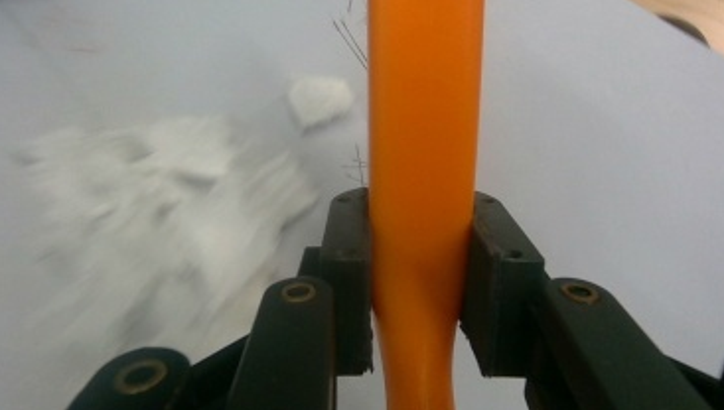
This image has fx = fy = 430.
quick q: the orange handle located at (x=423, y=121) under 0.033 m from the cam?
No.
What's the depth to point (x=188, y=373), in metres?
0.060 m from the camera.
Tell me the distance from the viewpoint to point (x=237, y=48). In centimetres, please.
Somewhere near 25.7 cm.
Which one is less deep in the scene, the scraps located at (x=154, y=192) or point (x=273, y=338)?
Point (x=273, y=338) is closer to the camera.
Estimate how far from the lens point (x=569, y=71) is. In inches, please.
Roughly 9.8 in from the viewpoint.
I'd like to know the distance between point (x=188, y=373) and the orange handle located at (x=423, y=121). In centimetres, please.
The distance is about 5.7 cm.
